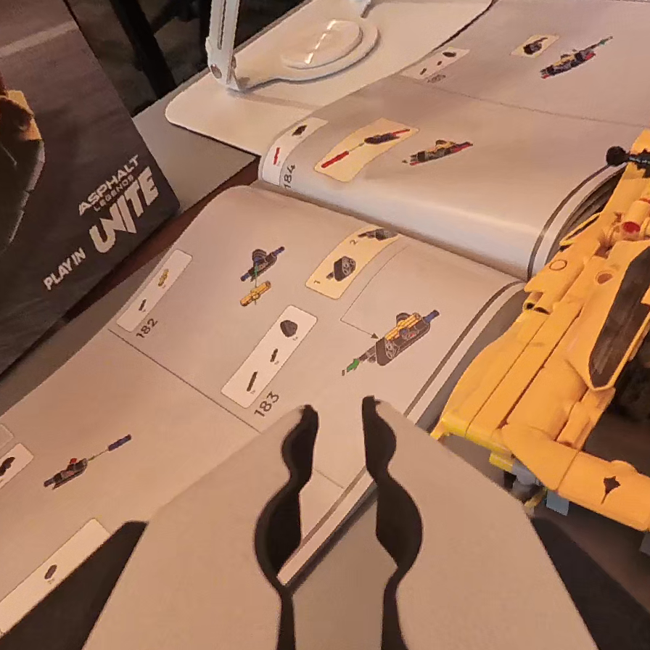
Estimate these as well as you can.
Can you tell how far point (283, 463) is from the camera?
1) 3.5 cm 2) 18.4 cm 3) 6.1 cm 4) 10.6 cm
Answer: 4
What's the 3D distance point (297, 368) to point (283, 463)?
1) 6.5 cm 2) 16.1 cm 3) 10.2 cm 4) 4.1 cm
Answer: 2
Is point (116, 523) located more distant from the camera compared to point (603, 527)?
1) No 2) Yes
Answer: 2
Is point (297, 368) less than 11 cm from the camera?
1) Yes 2) No
Answer: 2
Range to point (299, 590)?
1) 79.4 cm 2) 39.8 cm 3) 19.9 cm 4) 158.6 cm
Answer: 3
What distance is point (577, 179) from the camera at?
1) 13.8 cm 2) 27.7 cm 3) 55.6 cm 4) 6.9 cm
Answer: 2
How far does the camera sit from point (105, 137)?
1) 18.3 cm 2) 36.1 cm 3) 71.0 cm 4) 139.8 cm
Answer: 2
